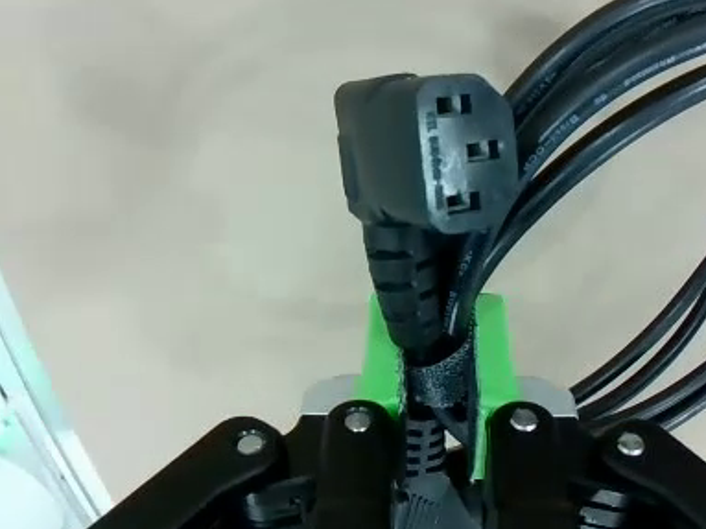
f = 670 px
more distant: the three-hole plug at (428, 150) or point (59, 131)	point (59, 131)
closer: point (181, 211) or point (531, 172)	point (531, 172)
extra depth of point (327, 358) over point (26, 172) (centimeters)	5.0
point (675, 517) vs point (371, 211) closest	point (675, 517)
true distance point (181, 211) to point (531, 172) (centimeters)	18.0
